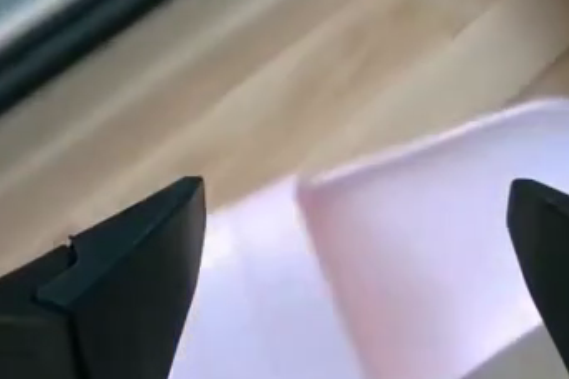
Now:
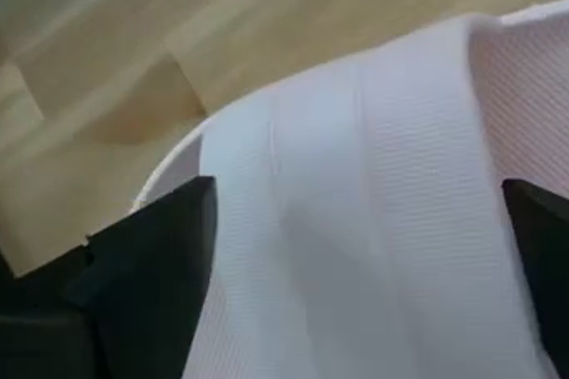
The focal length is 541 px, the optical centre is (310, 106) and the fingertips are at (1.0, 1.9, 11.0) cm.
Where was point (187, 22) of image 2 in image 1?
[87, 200]
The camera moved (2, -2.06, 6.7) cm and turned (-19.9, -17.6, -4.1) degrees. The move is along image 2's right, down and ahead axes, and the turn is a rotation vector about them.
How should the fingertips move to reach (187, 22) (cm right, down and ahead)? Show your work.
In image 1: (87, 200)
Lens distortion: small
Corrected for the turn = (87, 200) rotated by (19.9, 17.6, 4.1) degrees = (266, 0)
Shift in x = 266 - 187 = 79 px
Pixels from centre = 266 - 310 = -44 px
Depth = (focal length * move right - pixels from centre * move ahead) / shift = (541 * 2 - (-44) * 6.7) / 79 = (1082 - (-294.8)) / 79 = 1376.8 / 79 = 17.4 cm
Right of the camera = (x - centre x) * depth / focal length = (187 - 310) * 17.4 / 541 = -4.0 cm
Down from the camera = (y - centre y) * depth / focal length = (22 - 106) * 17.4 / 541 = -2.7 cm
Offset = (right, down, depth) - fingertips = (-4.0, -2.7, 17.4) - (1.0, 1.9, 11.0) = (-5.0, -4.6, 6.4) cm
Is that point where the fingertips would close? no
